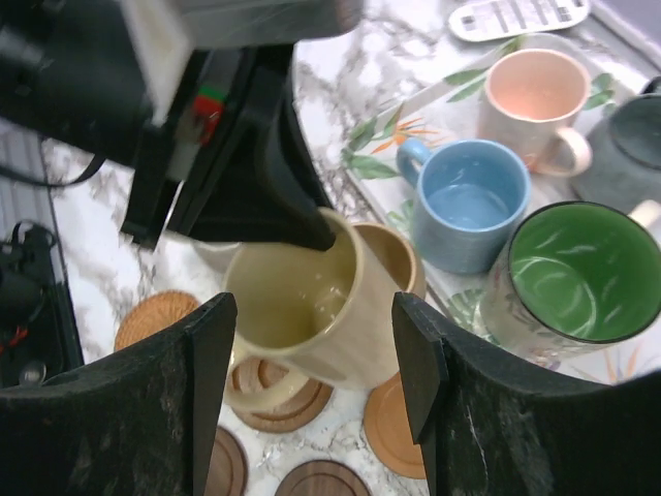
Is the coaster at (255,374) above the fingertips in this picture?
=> no
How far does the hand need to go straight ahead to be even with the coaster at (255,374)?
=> 8 cm
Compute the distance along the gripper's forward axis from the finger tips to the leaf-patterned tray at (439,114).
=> 34 cm
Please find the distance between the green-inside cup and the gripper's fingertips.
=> 30 cm
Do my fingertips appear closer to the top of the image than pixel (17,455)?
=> yes
